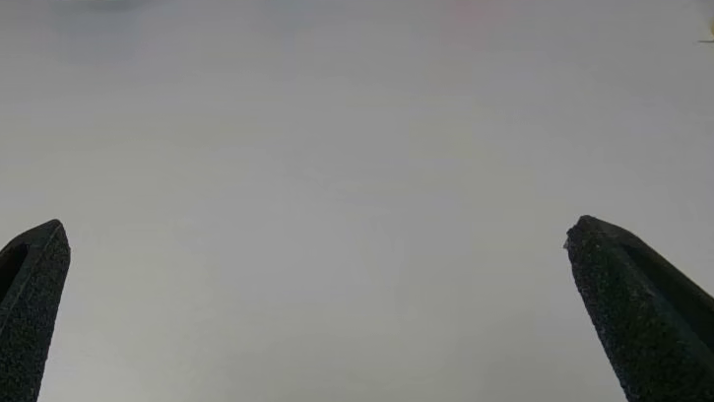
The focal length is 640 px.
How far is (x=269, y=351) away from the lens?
24.4 centimetres

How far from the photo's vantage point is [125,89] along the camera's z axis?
387 mm

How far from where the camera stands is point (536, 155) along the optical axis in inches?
13.96

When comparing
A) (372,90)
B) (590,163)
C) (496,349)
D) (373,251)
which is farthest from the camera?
(372,90)

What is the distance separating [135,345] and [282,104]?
18.5 cm

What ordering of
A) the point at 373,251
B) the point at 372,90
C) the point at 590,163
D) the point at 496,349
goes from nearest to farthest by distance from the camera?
the point at 496,349
the point at 373,251
the point at 590,163
the point at 372,90

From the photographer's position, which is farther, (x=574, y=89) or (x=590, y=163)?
(x=574, y=89)

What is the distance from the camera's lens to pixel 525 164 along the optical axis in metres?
0.348

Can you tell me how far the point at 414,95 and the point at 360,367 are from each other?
0.201m

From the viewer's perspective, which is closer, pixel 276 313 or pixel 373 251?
pixel 276 313

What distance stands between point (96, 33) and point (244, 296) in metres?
0.275

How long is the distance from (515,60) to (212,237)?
244mm

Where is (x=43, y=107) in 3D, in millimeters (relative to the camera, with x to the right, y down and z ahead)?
(-189, -57, 367)

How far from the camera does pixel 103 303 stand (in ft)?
0.839

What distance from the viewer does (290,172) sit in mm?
331

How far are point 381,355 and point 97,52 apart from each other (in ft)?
0.990

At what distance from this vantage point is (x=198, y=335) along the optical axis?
9.72 inches

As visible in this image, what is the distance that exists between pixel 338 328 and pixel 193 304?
6.1cm

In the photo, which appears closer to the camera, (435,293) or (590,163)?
(435,293)

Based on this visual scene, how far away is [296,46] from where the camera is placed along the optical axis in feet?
1.431

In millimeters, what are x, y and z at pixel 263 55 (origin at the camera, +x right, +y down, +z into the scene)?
(-63, -95, 425)

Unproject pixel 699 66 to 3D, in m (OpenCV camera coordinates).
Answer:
(0.213, -0.083, 0.437)

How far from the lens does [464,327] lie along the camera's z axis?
260 mm
